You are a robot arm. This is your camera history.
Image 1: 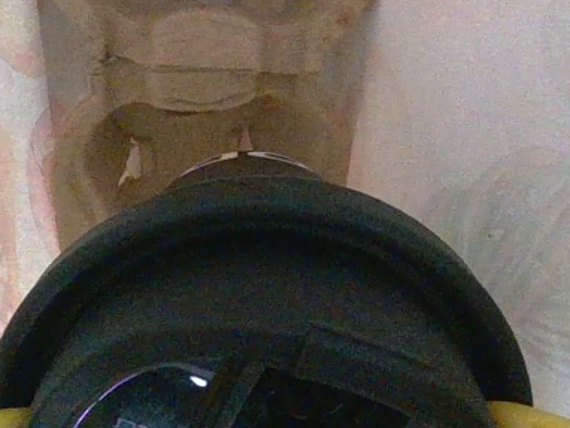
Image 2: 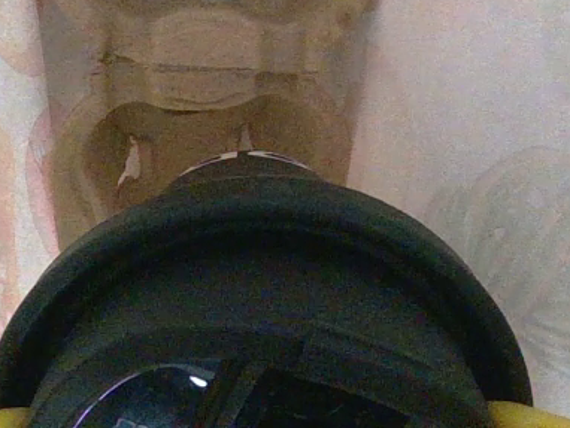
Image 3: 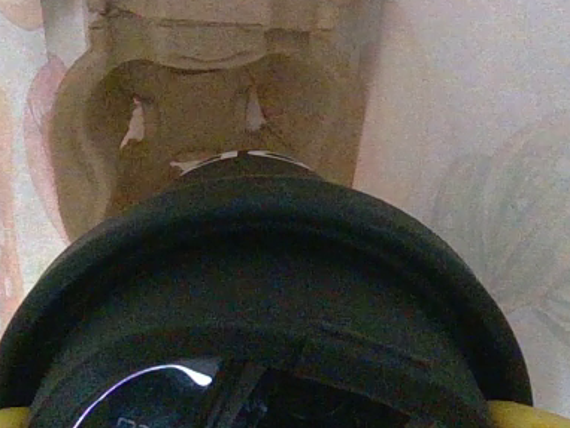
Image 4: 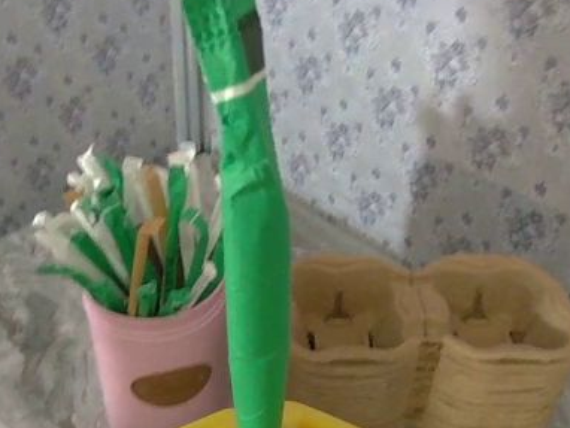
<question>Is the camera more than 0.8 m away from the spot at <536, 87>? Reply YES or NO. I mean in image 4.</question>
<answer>NO</answer>
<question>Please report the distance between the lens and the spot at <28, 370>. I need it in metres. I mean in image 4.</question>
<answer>The spot at <28, 370> sits about 0.516 m away.</answer>
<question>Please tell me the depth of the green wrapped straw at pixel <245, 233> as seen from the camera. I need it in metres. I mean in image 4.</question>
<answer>It's 0.055 m away.</answer>
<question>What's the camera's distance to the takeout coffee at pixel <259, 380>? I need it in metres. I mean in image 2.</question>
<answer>0.071 m or so.</answer>
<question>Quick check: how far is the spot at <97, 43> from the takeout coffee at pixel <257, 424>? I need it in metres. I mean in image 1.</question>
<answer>Roughly 0.137 m.</answer>
